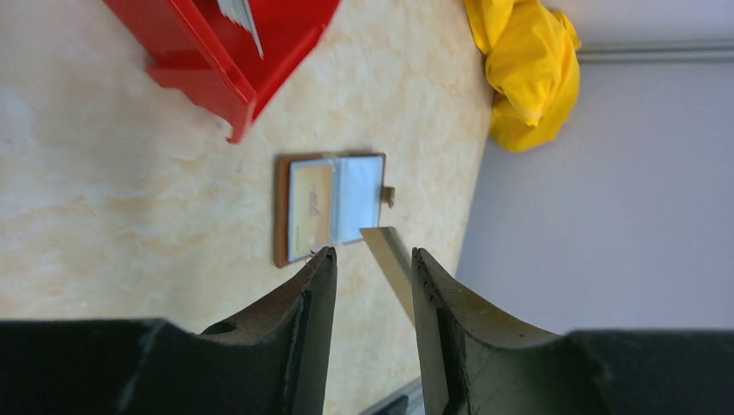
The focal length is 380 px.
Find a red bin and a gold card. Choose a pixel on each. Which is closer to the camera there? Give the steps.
Red bin: at (207, 64), depth ≈ 18.8 cm
Gold card: at (312, 177), depth ≈ 35.4 cm
Compare the depths: 18.8 < 35.4
Answer: red bin
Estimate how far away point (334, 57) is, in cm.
36.4
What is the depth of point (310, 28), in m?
0.273
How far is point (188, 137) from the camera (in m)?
0.256
